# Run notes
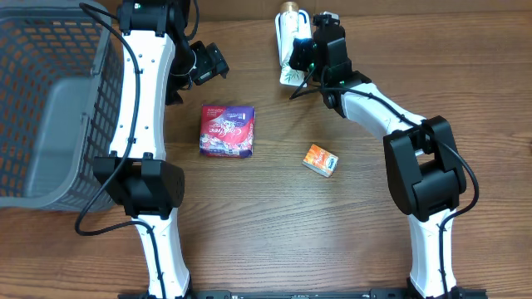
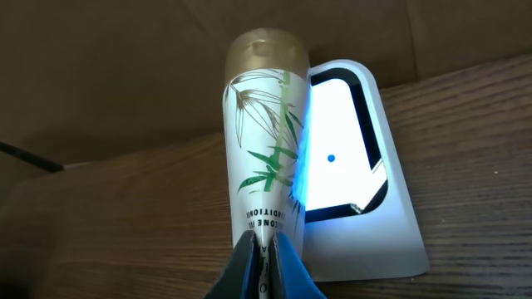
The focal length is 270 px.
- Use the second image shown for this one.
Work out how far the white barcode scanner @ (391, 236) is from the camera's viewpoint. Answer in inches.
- 5.1 inches
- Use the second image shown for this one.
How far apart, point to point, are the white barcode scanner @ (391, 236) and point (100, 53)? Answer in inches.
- 11.8 inches
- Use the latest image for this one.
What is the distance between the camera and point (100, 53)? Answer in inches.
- 10.6 inches
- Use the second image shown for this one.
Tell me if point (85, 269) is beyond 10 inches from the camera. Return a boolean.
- true
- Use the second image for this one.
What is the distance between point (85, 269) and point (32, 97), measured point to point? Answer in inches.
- 9.3 inches
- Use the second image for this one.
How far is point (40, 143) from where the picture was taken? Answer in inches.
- 19.1 inches
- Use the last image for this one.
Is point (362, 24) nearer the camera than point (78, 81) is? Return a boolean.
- true
